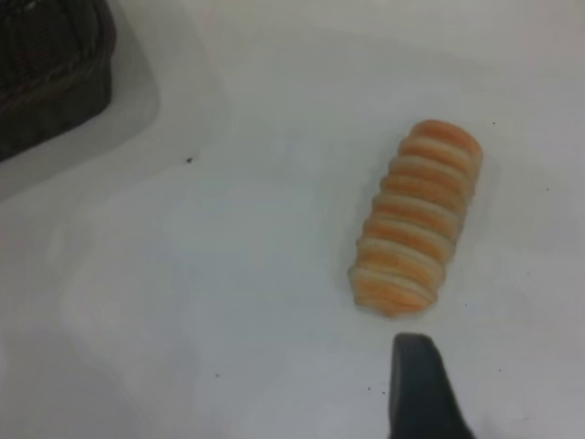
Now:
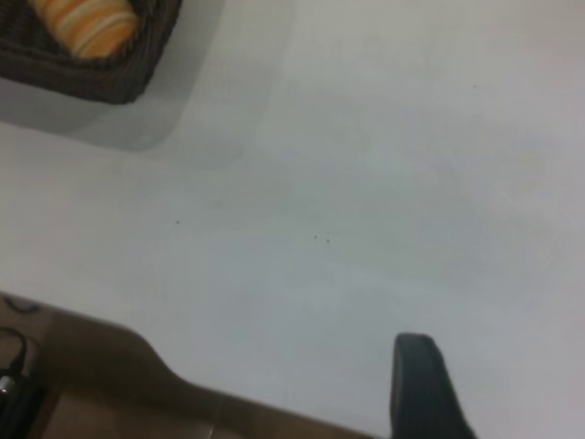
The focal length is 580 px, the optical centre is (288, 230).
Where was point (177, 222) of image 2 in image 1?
[215, 376]
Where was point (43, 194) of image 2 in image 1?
[77, 350]
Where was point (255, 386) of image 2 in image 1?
out of view
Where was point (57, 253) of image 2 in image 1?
[94, 419]
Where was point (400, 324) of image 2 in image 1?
out of view
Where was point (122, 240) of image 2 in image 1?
[159, 400]
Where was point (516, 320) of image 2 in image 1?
out of view
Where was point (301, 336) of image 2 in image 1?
out of view
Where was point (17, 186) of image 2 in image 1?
[51, 341]
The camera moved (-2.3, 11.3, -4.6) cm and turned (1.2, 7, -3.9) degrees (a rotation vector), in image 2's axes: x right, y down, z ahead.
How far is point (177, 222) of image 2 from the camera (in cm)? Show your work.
In image 1: (215, 376)
Lens distortion: small
Without the rotation = (215, 376) rotated by (-1.2, -7, 3.9) degrees = (130, 385)
Parallax in y = 385 - 222 = 163 px
Pixels from centre = 385 - 230 = 155 px
Depth = (focal length · move down - pixels from centre · move ahead) / parallax = (580 · 11.3 - 155 · (-4.6)) / 163 = (6554 - (-713)) / 163 = 7267 / 163 = 44.6 cm
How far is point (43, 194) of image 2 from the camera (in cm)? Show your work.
In image 1: (77, 350)
Lens distortion: small
Without the rotation = (77, 350) rotated by (-1.2, -7, 3.9) degrees = (-17, 352)
Parallax in y = 352 - 194 = 158 px
Pixels from centre = 352 - 230 = 122 px
Depth = (focal length · move down - pixels from centre · move ahead) / parallax = (580 · 11.3 - 122 · (-4.6)) / 158 = (6554 - (-561.2)) / 158 = 7115.2 / 158 = 45.0 cm
